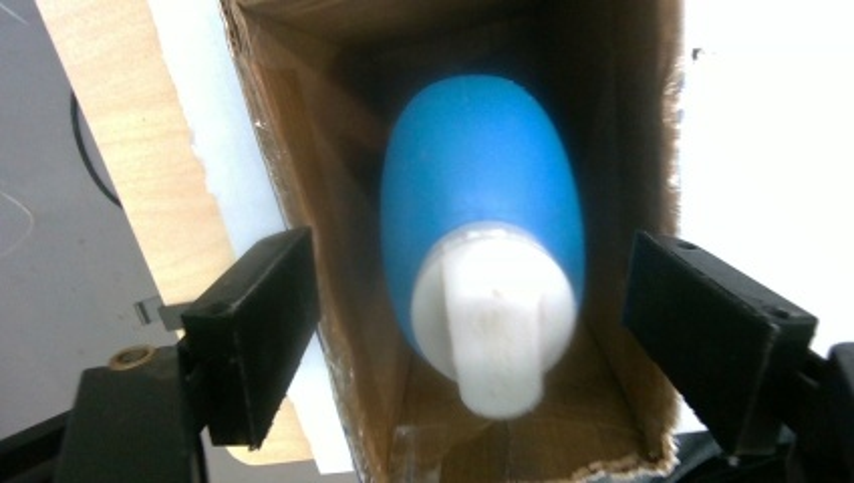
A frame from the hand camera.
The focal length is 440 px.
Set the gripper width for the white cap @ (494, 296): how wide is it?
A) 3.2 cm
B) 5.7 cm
A

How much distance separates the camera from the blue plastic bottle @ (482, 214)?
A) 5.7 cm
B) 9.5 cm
B

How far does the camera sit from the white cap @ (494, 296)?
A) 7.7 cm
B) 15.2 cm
A

